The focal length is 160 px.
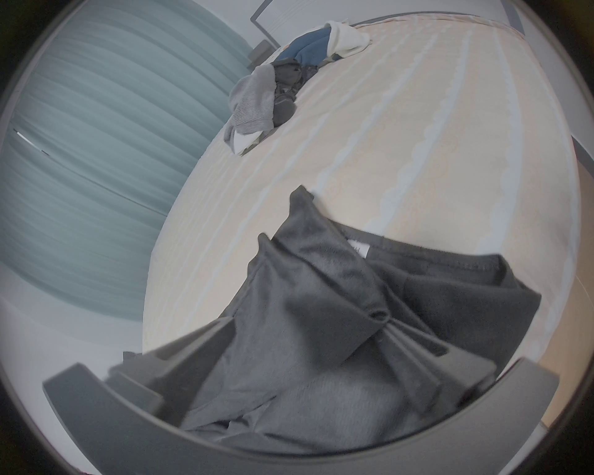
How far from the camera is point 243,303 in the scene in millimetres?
170

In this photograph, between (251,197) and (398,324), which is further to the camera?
(251,197)

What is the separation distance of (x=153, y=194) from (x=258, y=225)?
157.1 centimetres

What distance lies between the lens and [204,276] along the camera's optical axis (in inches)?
10.09

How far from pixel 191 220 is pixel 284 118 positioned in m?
0.39

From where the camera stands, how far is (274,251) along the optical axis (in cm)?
16.1

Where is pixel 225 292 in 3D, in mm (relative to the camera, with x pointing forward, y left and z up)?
(201, 97, -75)

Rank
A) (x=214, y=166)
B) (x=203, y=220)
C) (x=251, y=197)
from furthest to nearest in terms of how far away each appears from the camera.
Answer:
(x=214, y=166) > (x=203, y=220) > (x=251, y=197)

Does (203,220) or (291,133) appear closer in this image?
(291,133)

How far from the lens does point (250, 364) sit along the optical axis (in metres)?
0.13

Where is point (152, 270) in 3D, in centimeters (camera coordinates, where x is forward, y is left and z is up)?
(79.0, 90.4, -20.8)

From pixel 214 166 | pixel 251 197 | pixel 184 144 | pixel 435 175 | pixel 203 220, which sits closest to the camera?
pixel 435 175

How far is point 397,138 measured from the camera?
12.5cm

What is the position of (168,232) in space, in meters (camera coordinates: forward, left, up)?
(0.726, 0.692, 0.026)

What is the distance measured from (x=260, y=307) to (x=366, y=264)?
10.9cm

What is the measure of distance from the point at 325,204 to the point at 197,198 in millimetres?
503

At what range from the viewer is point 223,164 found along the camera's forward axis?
429mm

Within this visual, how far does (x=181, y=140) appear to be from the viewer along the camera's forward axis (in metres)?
1.04

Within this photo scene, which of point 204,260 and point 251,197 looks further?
point 204,260

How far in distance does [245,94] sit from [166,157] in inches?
52.91

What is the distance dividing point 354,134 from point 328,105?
0.11 metres

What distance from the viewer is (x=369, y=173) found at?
5.23 inches

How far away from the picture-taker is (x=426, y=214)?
9.4cm
